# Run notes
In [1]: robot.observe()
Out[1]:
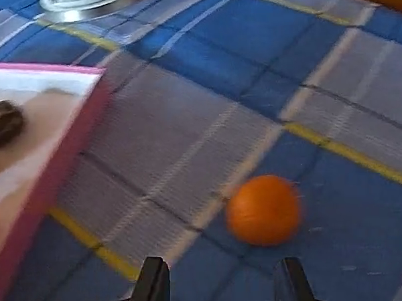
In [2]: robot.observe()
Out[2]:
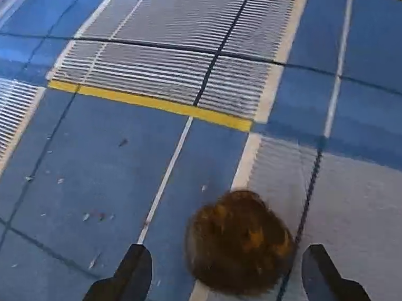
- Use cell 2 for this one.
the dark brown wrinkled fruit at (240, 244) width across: 46 millimetres
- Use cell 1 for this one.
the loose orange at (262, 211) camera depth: 227 millimetres
